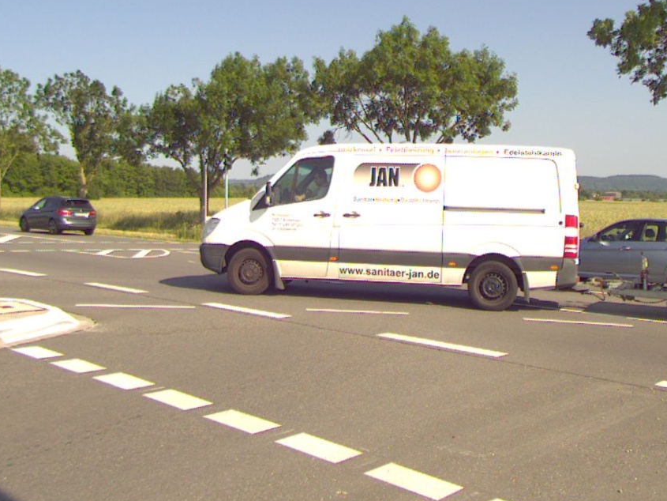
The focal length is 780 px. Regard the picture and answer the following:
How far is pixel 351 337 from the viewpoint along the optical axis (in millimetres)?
8024

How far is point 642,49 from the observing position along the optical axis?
89.3 ft

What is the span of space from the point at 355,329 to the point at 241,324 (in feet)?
4.18

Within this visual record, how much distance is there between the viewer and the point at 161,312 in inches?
360

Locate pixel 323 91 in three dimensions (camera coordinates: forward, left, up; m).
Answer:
(32.77, 0.44, 6.50)

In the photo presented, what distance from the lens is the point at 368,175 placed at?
11.5m

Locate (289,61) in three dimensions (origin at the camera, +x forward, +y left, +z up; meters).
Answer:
(41.94, 2.39, 9.90)

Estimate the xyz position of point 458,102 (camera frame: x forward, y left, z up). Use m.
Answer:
(31.00, -5.04, 5.74)

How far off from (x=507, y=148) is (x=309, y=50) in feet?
76.2

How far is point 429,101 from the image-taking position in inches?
1190

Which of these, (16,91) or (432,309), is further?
(16,91)

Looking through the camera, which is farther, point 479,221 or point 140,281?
point 140,281

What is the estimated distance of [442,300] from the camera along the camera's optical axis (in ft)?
37.1

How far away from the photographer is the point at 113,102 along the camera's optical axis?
51.8 meters

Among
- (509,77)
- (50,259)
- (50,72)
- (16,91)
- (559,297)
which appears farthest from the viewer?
(16,91)

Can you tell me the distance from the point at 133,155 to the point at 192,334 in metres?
45.2

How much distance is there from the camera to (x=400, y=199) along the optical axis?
37.2 ft

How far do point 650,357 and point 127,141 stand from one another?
4293cm

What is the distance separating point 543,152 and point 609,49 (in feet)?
55.8

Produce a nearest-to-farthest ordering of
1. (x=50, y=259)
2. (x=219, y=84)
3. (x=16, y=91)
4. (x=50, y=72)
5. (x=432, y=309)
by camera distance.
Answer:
(x=432, y=309), (x=50, y=259), (x=219, y=84), (x=50, y=72), (x=16, y=91)

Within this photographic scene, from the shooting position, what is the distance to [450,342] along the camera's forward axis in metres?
8.00

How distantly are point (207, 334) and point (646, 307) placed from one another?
22.4 ft

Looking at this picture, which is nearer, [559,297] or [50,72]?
[559,297]
